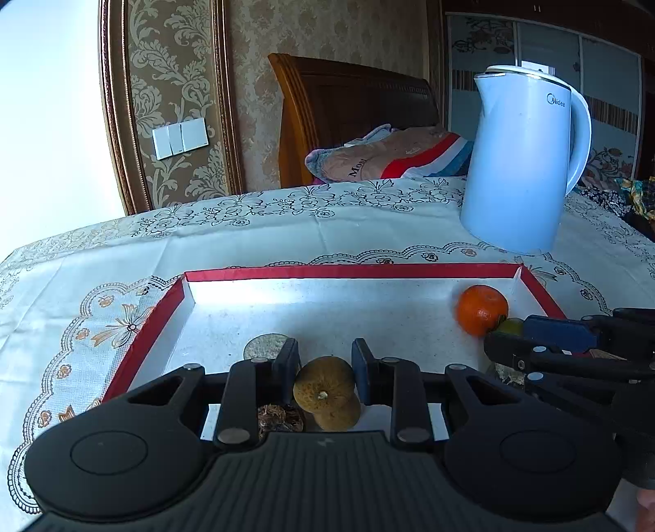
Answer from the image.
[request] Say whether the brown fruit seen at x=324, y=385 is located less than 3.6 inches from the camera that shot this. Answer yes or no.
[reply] no
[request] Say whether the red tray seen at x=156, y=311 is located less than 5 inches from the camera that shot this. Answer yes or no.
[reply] no
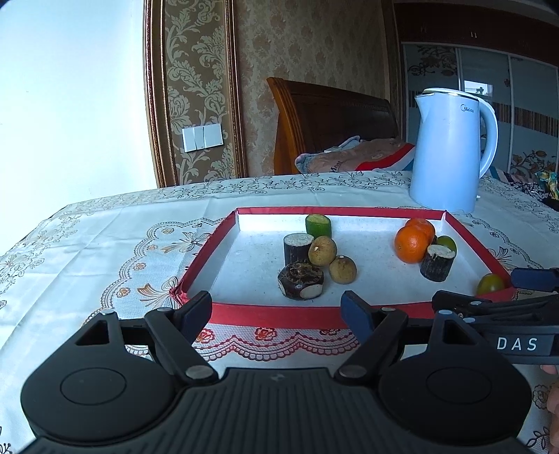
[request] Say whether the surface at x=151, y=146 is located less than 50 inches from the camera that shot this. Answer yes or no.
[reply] yes
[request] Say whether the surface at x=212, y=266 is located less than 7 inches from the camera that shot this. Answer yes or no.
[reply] no
